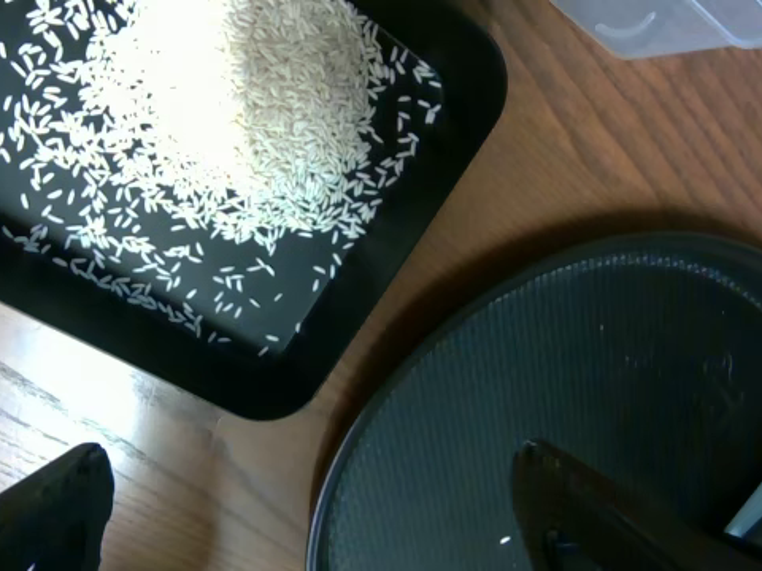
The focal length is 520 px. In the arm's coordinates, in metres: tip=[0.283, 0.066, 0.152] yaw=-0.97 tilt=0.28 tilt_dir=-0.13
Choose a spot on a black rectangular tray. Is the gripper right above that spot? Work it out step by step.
Black rectangular tray: at (262, 387)
Where the gripper would land: (248, 274)
Offset right in the picture ≈ 0.005 m
Offset up in the picture ≈ -0.052 m
Picture right, in the arm's axes = (cos(yaw), sin(yaw)) = (cos(-0.97), sin(-0.97)) = (0.565, -0.825)
Picture up, in the arm's axes = (-sin(yaw), cos(yaw)) = (0.825, 0.565)
Move = offset right · picture right + offset up · picture up = 0.005 · (0.565, -0.825) + (-0.052) · (0.825, 0.565) = (-0.040, -0.034) m
New position = tip + move = (0.283, 0.066) + (-0.040, -0.034) = (0.243, 0.032) m
Distance to move = √((-0.040)² + (-0.034)²) = 0.052 m
Lined up (within 0.02 m)? 0.052 ≥ 0.02, so no
